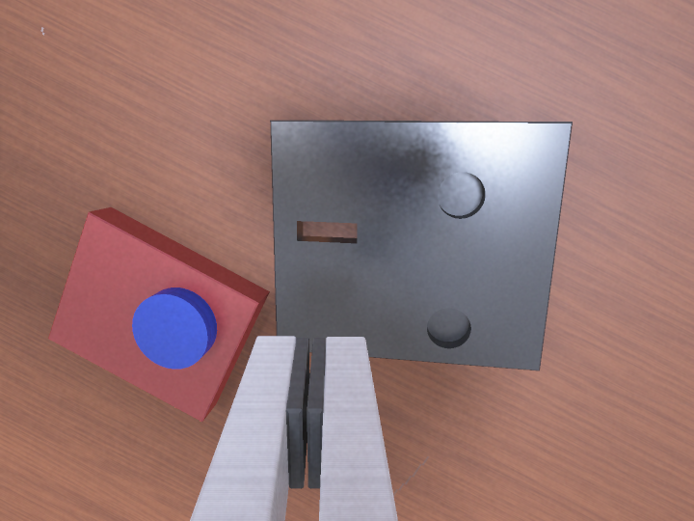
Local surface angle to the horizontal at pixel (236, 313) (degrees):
0
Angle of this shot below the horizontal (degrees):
73
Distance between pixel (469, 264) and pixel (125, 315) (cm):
12
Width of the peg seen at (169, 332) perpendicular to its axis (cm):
3
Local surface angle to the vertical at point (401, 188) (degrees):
90
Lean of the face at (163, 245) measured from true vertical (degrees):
1
